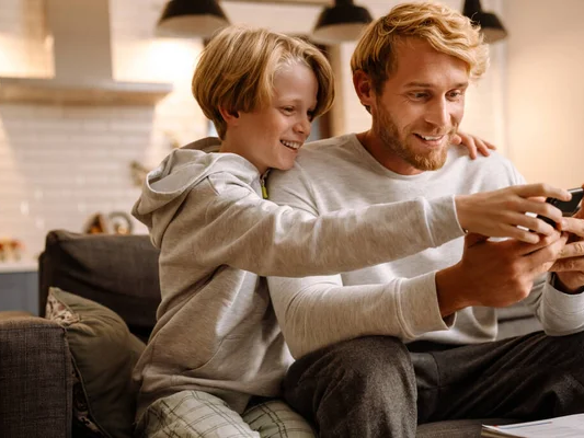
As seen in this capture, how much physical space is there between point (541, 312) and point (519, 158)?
5267 millimetres

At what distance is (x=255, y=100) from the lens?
5.71 ft

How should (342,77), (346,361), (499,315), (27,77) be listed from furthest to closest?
1. (342,77)
2. (27,77)
3. (499,315)
4. (346,361)

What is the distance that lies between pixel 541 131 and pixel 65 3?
12.1ft

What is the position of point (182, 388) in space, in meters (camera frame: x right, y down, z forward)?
(-0.22, 0.34, 1.64)

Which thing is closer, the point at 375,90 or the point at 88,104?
the point at 375,90

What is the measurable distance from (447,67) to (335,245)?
2.23ft

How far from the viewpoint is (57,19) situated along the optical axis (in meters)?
5.18

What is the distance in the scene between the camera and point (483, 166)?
2062 millimetres

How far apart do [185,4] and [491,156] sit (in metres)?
2.30

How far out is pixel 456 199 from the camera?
129 cm

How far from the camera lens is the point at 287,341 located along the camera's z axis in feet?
5.22

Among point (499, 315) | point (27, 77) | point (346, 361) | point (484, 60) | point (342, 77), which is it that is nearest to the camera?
point (346, 361)

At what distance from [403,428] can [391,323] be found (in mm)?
179

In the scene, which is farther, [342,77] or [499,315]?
[342,77]

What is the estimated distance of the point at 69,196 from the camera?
17.9ft

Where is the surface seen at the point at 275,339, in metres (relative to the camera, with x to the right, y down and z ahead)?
(-0.04, 0.26, 1.76)

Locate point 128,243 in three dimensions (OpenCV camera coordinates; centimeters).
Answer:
(-47, 7, 233)

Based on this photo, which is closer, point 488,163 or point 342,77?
point 488,163

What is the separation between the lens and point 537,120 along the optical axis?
255 inches

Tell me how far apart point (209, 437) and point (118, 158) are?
4.36 m

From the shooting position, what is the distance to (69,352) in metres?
1.63

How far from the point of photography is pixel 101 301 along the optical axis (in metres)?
2.25
